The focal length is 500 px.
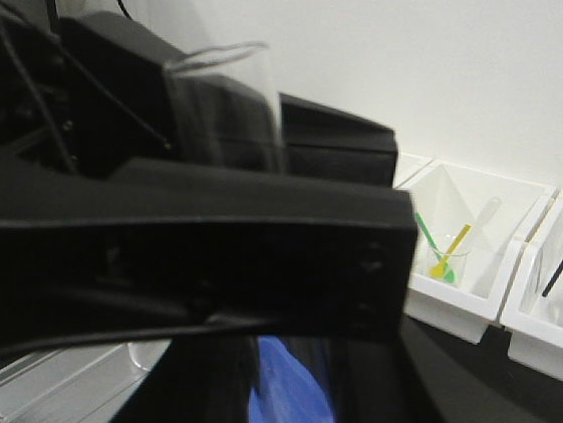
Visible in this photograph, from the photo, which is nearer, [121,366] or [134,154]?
[134,154]

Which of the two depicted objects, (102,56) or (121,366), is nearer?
(102,56)

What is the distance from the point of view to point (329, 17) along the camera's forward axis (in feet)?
2.389

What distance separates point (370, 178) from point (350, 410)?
4.8 centimetres

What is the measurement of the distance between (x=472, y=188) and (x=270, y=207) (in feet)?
2.171

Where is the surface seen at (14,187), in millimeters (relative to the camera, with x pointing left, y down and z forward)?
(36, -3, 67)

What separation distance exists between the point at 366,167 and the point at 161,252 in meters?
0.053

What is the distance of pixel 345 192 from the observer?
0.244 feet

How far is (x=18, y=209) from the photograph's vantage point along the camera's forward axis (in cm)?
6.4

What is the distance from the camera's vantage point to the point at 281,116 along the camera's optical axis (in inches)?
4.90

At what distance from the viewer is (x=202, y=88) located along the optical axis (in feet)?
0.293

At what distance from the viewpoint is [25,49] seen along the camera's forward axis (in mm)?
152

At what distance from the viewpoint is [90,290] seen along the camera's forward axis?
0.068 metres

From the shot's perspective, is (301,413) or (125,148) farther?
(125,148)

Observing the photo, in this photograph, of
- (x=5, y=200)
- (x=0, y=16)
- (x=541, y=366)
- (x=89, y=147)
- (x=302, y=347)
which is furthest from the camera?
(x=541, y=366)

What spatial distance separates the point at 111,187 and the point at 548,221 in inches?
23.63

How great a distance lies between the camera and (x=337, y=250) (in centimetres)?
6.9

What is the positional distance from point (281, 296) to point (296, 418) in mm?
49

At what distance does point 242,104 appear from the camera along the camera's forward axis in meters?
0.093

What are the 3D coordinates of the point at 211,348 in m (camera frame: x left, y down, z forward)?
(0.013, 0.025, 0.092)

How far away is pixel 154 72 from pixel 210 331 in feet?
0.278

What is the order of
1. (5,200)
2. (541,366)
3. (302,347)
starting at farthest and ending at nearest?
(541,366)
(302,347)
(5,200)

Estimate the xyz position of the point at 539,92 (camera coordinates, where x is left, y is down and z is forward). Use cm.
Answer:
(-31.3, -14.4, 59.7)
